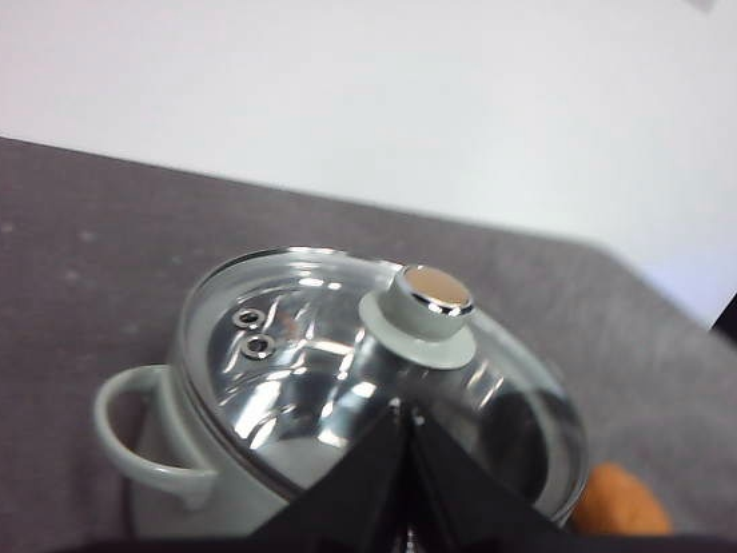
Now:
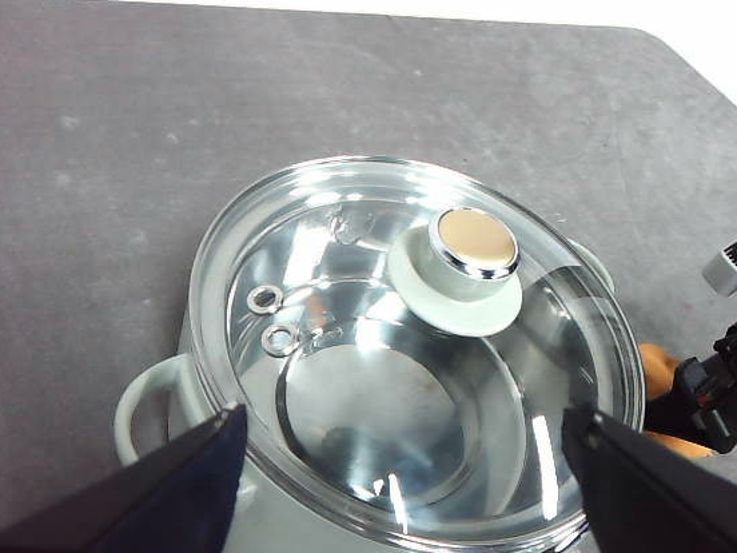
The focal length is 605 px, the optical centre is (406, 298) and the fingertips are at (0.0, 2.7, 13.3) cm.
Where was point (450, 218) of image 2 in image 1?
[416, 271]
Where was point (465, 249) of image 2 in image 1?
[428, 292]
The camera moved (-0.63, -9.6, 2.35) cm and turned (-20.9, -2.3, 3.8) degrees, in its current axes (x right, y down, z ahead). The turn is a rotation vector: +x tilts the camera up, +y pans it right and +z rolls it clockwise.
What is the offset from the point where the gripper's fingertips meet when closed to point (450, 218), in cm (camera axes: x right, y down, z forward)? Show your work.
In image 1: (416, 271)
Lens distortion: small
Without the rotation = (416, 271) rotated by (20.9, 2.3, -3.8) degrees = (433, 34)
Disparity in y = 34 - 218 = -184 px
Pixels from centre = 34 - 298 = -264 px
Depth = (focal length * move down - pixels from centre * move ahead) / disparity = (605 * (-9.6) - (-264) * 2.35) / (-184) = (-5808 - (-620.4)) / (-184) = -5187.6 / (-184) = 28.2 cm
Right of the camera = (x - centre x) * depth / focal length = (450 - 406) * 28.2 / 605 = 2.1 cm
Down from the camera = (y - centre y) * depth / focal length = (218 - 298) * 28.2 / 605 = -3.7 cm
Offset = (right, down, depth) - fingertips = (2.1, -3.7, 28.2) - (0.0, 2.7, 13.3) = (2.1, -6.4, 14.9) cm
Between the fingers? no
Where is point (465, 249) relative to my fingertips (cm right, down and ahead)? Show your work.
In image 1: (428, 292)
Lens distortion: small
Without the rotation = (428, 292) rotated by (20.9, 2.3, -3.8) degrees = (447, 57)
Disparity in y = 57 - 249 = -192 px
Pixels from centre = 57 - 298 = -241 px
Depth = (focal length * move down - pixels from centre * move ahead) / disparity = (605 * (-9.6) - (-241) * 2.35) / (-192) = (-5808 - (-566.35)) / (-192) = -5241.65 / (-192) = 27.3 cm
Right of the camera = (x - centre x) * depth / focal length = (465 - 406) * 27.3 / 605 = 2.7 cm
Down from the camera = (y - centre y) * depth / focal length = (249 - 298) * 27.3 / 605 = -2.2 cm
Offset = (right, down, depth) - fingertips = (2.7, -2.2, 27.3) - (0.0, 2.7, 13.3) = (2.7, -4.9, 14.0) cm
Between the fingers? no
